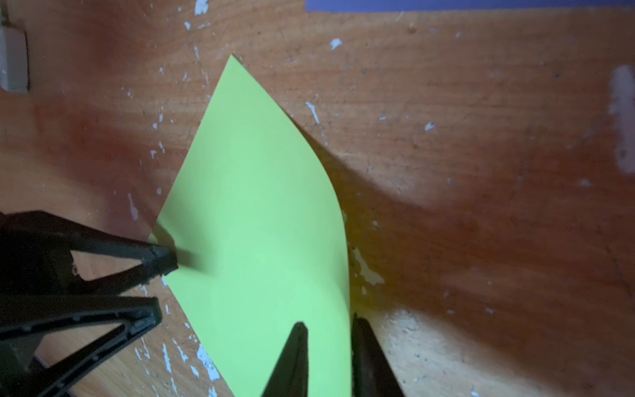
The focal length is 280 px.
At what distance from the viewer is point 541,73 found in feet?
0.244

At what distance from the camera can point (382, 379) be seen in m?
0.071

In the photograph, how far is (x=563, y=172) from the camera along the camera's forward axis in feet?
0.251

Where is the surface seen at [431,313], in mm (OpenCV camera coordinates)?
(43, 40, 105)

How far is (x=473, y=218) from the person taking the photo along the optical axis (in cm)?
9.1

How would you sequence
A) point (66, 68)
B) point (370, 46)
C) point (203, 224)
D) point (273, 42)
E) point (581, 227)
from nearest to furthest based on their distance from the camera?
point (581, 227) < point (370, 46) < point (273, 42) < point (203, 224) < point (66, 68)

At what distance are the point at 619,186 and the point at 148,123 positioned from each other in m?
0.221

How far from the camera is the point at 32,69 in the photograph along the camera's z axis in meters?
0.264

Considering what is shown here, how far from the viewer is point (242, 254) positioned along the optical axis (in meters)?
0.152

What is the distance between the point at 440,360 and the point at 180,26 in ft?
0.631

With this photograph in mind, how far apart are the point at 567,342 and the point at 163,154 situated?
0.676 ft

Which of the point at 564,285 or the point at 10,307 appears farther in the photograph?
the point at 10,307

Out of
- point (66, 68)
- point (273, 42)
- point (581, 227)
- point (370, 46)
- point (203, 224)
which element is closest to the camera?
point (581, 227)

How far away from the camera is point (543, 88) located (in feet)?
0.246

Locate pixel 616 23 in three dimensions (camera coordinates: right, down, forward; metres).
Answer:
(0.077, -0.042, 0.065)

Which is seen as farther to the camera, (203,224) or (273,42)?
(203,224)

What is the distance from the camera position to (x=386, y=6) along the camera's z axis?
0.304ft

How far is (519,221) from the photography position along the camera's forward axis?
0.084 meters

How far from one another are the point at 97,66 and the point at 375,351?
24.8 centimetres

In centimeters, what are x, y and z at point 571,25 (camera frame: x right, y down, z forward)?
(6.9, -4.4, 6.9)

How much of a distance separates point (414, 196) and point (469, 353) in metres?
0.055

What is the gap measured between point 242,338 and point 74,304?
79mm

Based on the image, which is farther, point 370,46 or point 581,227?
point 370,46
